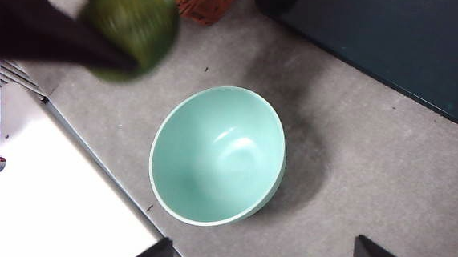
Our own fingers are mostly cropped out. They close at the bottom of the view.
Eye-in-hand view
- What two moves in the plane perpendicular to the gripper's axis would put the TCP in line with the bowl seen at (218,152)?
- left by 4.4 cm and down by 4.7 cm
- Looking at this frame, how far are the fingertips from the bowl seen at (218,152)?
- around 23.5 cm
